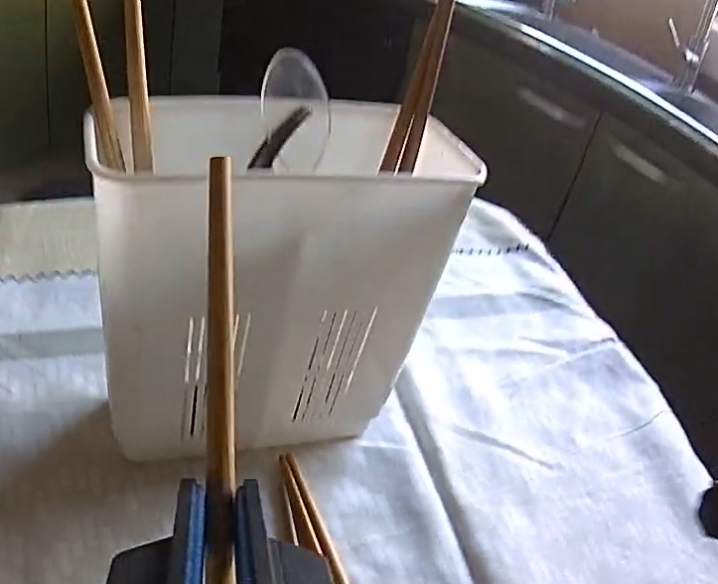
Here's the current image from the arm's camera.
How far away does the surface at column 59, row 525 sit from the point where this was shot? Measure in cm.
23.2 centimetres.
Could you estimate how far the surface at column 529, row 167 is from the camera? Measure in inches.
39.3 inches.
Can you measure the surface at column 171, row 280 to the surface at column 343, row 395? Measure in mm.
113 millimetres.
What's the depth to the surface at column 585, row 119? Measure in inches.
35.0 inches.
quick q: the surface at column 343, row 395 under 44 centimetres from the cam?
Yes.
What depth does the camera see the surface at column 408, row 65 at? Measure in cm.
111.3 centimetres.
